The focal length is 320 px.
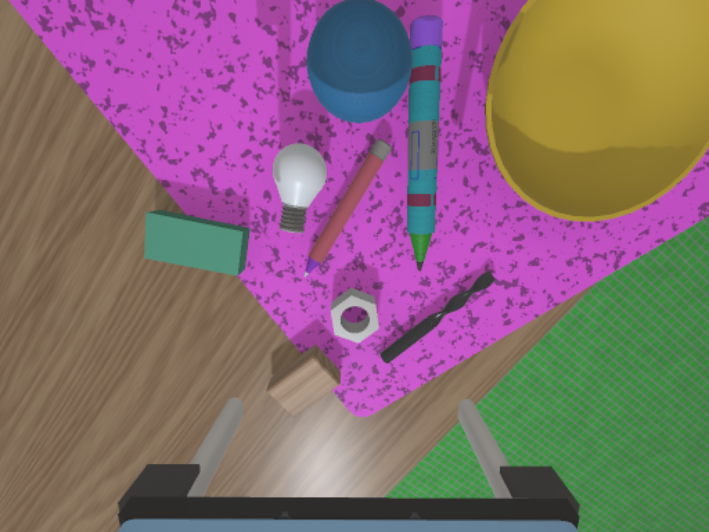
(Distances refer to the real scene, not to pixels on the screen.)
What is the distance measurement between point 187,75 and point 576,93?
24.5cm

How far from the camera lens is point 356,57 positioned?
14.7 cm

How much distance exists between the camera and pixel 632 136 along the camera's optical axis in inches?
8.07

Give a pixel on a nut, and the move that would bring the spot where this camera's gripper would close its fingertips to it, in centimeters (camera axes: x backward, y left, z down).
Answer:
(359, 327), offset (-9.1, -0.5, -1.8)

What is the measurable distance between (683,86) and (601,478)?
5.788ft

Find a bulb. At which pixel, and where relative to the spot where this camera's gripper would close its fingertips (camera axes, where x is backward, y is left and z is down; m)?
(298, 183), offset (-0.042, 0.031, -0.112)

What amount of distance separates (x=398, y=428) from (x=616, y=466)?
5.459 feet

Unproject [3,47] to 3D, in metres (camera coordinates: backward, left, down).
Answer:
(-0.192, 0.212, -0.132)

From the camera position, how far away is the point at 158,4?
18.7cm

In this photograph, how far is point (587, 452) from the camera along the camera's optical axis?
1.31 m

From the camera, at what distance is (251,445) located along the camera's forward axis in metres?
0.27

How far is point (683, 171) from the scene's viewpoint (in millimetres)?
186

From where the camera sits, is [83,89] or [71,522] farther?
[71,522]

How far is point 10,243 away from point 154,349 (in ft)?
0.40

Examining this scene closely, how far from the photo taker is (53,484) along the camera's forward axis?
0.913 ft

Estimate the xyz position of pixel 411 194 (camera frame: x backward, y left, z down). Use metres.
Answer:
(-0.204, -0.037, -0.046)

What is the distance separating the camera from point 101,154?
0.21 m

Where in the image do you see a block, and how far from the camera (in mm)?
(303, 381), 234 mm

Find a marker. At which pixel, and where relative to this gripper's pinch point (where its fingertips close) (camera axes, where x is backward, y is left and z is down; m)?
[348, 204], offset (-0.066, 0.003, -0.104)

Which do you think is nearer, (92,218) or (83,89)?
(83,89)

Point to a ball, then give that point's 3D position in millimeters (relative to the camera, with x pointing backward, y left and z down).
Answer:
(359, 60), at (-147, -2, -96)
